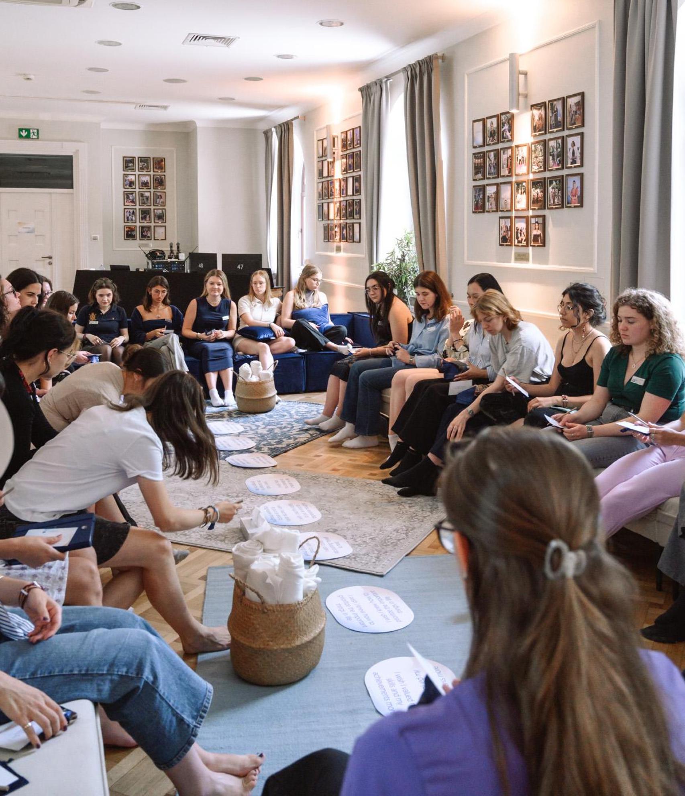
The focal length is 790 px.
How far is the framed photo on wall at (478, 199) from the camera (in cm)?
716.0
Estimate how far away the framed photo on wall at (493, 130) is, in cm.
686.7
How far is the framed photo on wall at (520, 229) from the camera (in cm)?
660.5
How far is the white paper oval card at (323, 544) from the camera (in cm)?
393.4
